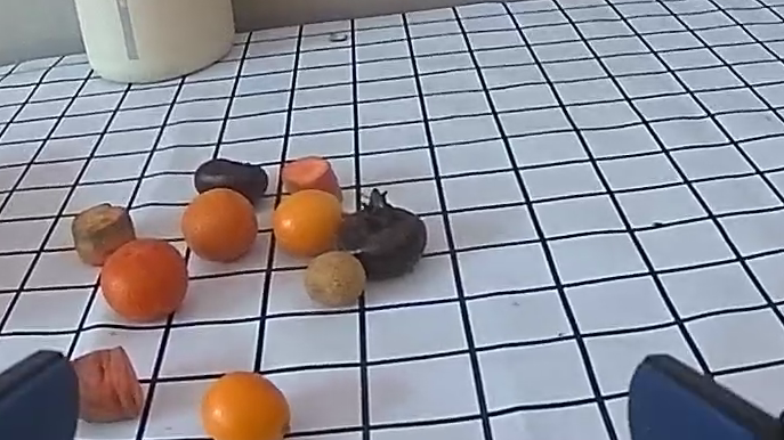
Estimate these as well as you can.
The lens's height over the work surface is 24.2 cm.
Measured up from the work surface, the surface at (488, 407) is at 0.0 cm.
